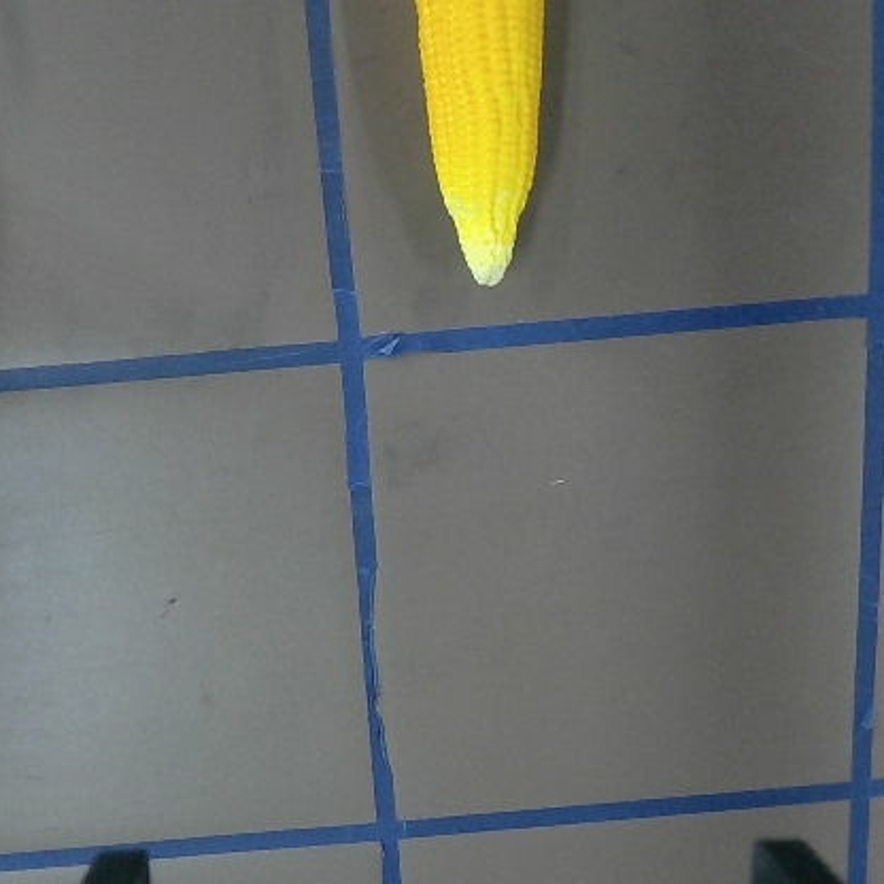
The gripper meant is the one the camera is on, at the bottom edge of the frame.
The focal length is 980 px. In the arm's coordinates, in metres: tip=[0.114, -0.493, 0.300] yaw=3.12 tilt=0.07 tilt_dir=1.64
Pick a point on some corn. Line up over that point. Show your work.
Corn: at (479, 43)
Going straight down, the gripper lands at: (395, 529)
Gap right in the image ≈ 0.032 m
Gap up in the image ≈ 0.196 m
Image right, in the arm's axes = (cos(yaw), sin(yaw)) = (cos(3.12), sin(3.12)) = (-1.000, 0.022)
Image up, in the arm's axes = (-sin(yaw), cos(yaw)) = (-0.022, -1.000)
Move = gap right · image right + gap up · image up = 0.032 · (-1.000, 0.022) + 0.196 · (-0.022, -1.000) = (-0.036, -0.195) m
Target = tip + move = (0.114, -0.493) + (-0.036, -0.195) = (0.078, -0.688) m
Length of the move = √((-0.036)² + (-0.195)²) = 0.198 m
Lined up already (within 0.02 m)? 0.198 ≥ 0.02, so no
